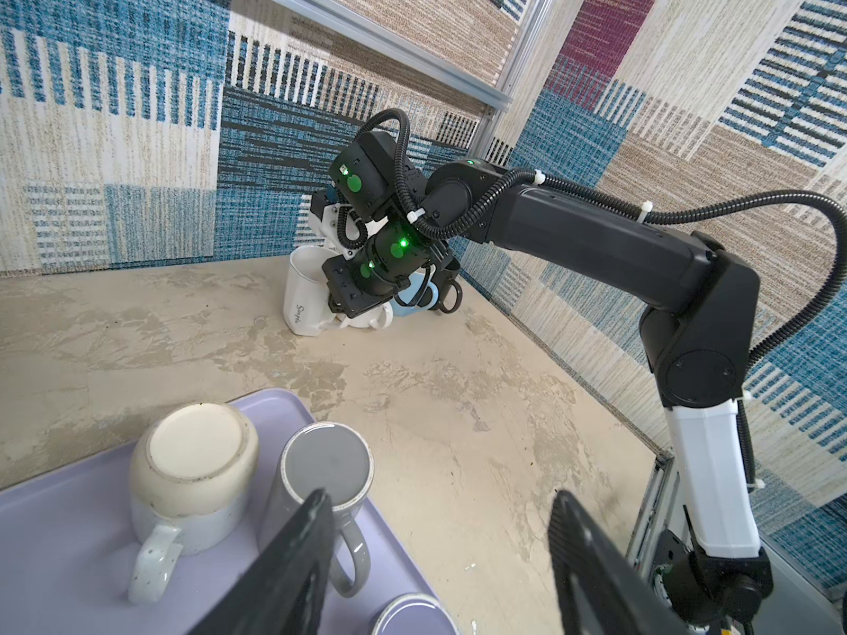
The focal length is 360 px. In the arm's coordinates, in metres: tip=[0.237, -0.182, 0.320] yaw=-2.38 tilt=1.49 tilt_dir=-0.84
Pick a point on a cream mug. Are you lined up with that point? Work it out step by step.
Cream mug: at (194, 466)
Going straight down, the gripper lands: below the image
Gap right in the image ~ -0.119 m
Gap up in the image ~ 0.119 m
Image right, in the arm's axes = (cos(yaw), sin(yaw)) = (cos(-2.38), sin(-2.38)) = (-0.724, -0.690)
Image up, in the arm's axes = (-sin(yaw), cos(yaw)) = (0.690, -0.724)
Move = gap right * image right + gap up * image up = -0.119 * (-0.724, -0.690) + 0.119 * (0.690, -0.724) = (0.168, -0.004) m
Goal = tip + move = (0.237, -0.182) + (0.168, -0.004) = (0.405, -0.186) m
Length of the move = sqrt(0.168**2 + (-0.004)**2) = 0.168 m
Lined up (within 0.02 m)? 0.168 >= 0.02, so no
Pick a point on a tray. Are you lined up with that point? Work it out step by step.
Tray: at (39, 550)
Going straight down, the gripper lands: below the image
Gap right in the image ~ -0.209 m
Gap up in the image ~ 0.088 m
Image right, in the arm's axes = (cos(yaw), sin(yaw)) = (cos(-2.38), sin(-2.38)) = (-0.724, -0.690)
Image up, in the arm's axes = (-sin(yaw), cos(yaw)) = (0.690, -0.724)
Move = gap right * image right + gap up * image up = -0.209 * (-0.724, -0.690) + 0.088 * (0.690, -0.724) = (0.212, 0.080) m
Goal = tip + move = (0.237, -0.182) + (0.212, 0.080) = (0.449, -0.102) m
Length of the move = sqrt(0.212**2 + 0.080**2) = 0.227 m
Lined up (within 0.02 m)? 0.227 >= 0.02, so no
